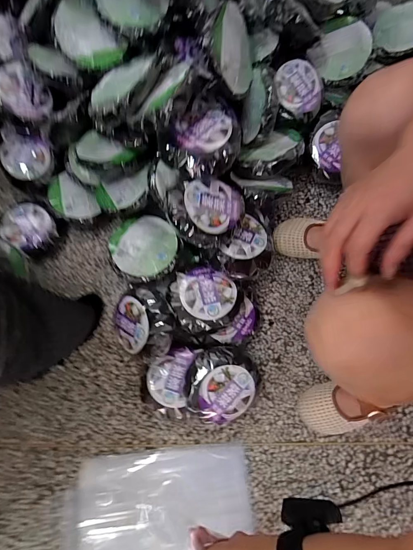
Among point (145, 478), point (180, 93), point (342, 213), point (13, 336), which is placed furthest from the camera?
point (145, 478)

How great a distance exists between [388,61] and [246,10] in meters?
0.44

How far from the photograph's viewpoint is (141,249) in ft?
2.28

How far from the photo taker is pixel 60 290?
30.31 inches

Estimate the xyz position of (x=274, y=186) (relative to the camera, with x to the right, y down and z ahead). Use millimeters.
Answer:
(159, -206, 742)

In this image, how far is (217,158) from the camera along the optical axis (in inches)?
24.58

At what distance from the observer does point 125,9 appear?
0.63m

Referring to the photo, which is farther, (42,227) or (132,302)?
(42,227)

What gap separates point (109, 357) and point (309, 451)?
48.6cm

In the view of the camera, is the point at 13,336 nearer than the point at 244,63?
Yes

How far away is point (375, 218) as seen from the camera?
0.907 ft

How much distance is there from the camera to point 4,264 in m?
0.59

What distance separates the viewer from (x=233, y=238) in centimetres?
68.7

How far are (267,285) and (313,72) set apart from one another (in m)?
0.51

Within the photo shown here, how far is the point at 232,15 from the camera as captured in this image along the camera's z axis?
628 millimetres

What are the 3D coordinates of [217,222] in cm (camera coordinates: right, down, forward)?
(2.2, -10.3, 63.3)

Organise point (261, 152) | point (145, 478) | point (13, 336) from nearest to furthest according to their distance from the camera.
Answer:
point (13, 336) → point (145, 478) → point (261, 152)

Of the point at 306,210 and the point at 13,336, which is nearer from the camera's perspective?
the point at 13,336

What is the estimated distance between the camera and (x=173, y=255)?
68.7 centimetres

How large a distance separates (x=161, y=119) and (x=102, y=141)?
0.600 feet

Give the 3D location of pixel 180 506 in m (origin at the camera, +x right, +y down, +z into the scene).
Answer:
(-0.053, 0.464, 0.621)

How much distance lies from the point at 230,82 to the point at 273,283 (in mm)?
444

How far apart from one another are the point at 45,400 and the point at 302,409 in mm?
574
